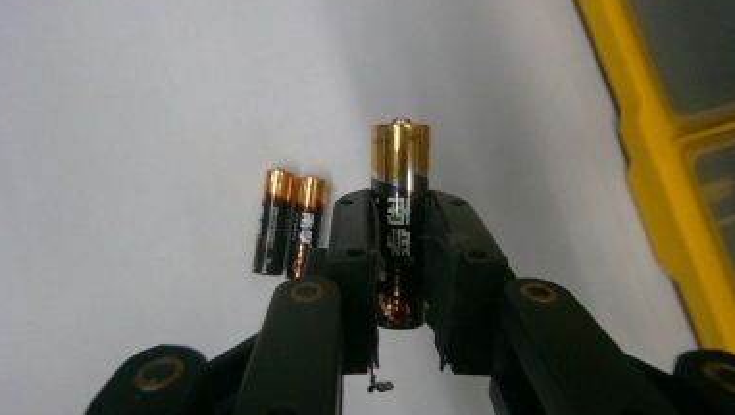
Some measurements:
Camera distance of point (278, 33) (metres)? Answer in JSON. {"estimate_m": 0.215}
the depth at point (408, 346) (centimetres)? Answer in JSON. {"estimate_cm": 20.9}
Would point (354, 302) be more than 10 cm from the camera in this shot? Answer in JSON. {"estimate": false}
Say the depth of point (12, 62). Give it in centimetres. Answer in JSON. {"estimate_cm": 20.4}
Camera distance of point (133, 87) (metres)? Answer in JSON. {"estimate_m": 0.208}
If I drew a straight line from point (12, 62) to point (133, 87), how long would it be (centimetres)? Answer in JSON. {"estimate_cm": 6.2}
